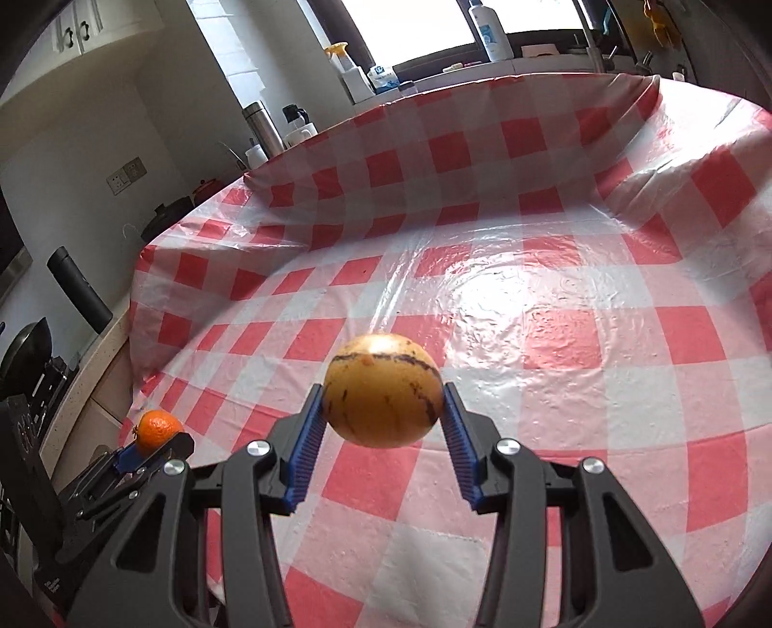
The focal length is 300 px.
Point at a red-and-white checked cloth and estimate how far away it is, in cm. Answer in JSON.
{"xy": [569, 238], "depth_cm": 25.8}
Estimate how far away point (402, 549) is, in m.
0.128
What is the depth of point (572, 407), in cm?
14.8
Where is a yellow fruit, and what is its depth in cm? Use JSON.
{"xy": [381, 397], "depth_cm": 9.6}
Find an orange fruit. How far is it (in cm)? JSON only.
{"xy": [157, 426], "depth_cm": 15.1}
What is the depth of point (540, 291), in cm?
22.6
